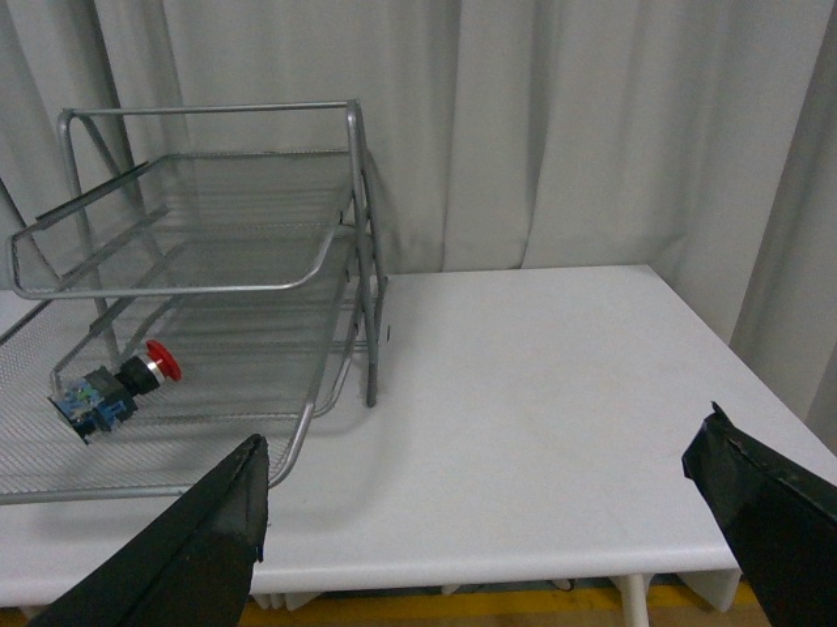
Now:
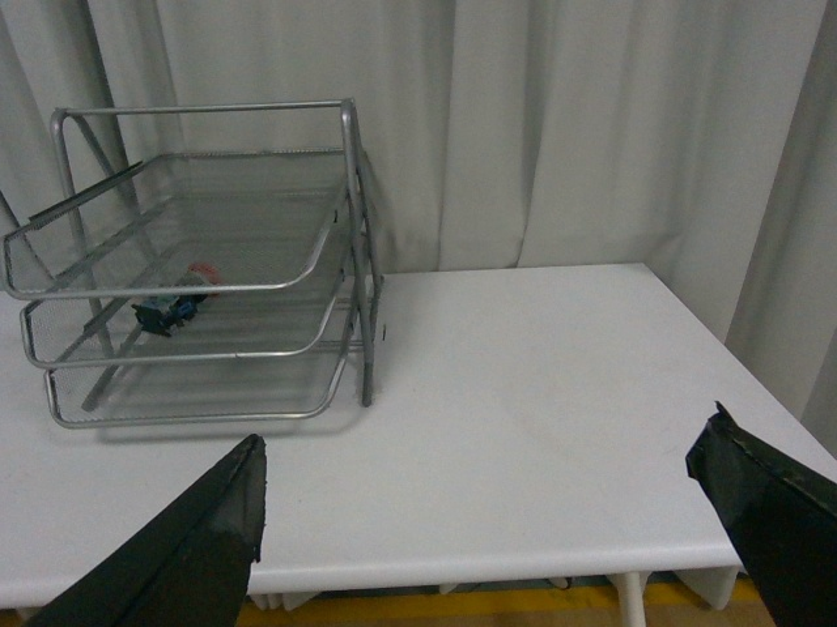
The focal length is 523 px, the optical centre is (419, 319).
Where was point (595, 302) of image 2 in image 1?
[599, 304]
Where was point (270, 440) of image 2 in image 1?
[272, 440]
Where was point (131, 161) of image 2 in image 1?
[137, 161]
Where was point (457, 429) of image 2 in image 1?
[460, 430]
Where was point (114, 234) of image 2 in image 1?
[119, 234]
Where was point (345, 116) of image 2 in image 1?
[351, 117]
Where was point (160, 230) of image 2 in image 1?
[165, 230]
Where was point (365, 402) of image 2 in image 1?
[369, 403]
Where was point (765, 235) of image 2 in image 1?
[770, 237]
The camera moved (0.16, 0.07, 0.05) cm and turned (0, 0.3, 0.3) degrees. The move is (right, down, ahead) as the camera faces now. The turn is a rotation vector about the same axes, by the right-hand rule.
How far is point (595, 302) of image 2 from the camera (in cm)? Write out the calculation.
In image 1: (599, 304)
Lens distortion: small
Corrected for the turn = (599, 304) rotated by (0, -0.3, -0.3) degrees = (596, 303)
Disparity in x = 596 - 595 = 1 px, too small to triangulate
Depth ~ 67.2 cm
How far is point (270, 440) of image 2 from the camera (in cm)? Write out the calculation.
In image 1: (272, 440)
Lens distortion: small
Corrected for the turn = (272, 440) rotated by (0, -0.3, -0.3) degrees = (270, 441)
Disparity in y = 441 - 440 = 1 px, too small to triangulate
Depth ~ 47.0 cm
